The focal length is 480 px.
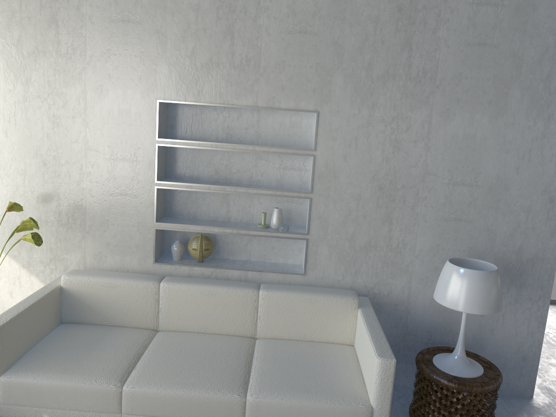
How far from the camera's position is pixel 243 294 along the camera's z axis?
8.94ft

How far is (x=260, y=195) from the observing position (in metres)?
3.08

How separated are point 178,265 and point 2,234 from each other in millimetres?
1095

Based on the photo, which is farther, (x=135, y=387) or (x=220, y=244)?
(x=220, y=244)

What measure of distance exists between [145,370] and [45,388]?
0.44 metres

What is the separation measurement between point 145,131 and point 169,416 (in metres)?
1.56

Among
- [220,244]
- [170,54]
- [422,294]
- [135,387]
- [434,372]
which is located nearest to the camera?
[135,387]

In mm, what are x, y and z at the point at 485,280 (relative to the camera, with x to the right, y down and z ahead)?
(1044, 362, 2420)

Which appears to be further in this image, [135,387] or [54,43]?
[54,43]

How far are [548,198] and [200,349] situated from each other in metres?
2.17

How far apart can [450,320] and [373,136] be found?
1.24 meters

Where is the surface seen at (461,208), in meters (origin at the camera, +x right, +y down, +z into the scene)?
(1.09, 0.00, 2.84)

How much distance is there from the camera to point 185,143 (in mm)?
2823

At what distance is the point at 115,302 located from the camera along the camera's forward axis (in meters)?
2.75

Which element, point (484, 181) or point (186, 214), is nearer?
point (484, 181)

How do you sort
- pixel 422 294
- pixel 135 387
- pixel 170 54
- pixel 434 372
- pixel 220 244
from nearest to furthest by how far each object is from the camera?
pixel 135 387, pixel 434 372, pixel 170 54, pixel 422 294, pixel 220 244

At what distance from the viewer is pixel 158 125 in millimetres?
2822

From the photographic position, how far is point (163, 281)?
2757 millimetres

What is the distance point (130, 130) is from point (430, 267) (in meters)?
1.97

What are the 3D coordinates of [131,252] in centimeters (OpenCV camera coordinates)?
(-90, 27, 295)

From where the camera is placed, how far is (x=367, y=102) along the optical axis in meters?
2.75

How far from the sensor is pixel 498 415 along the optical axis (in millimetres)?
2810

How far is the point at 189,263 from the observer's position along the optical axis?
3.01 m
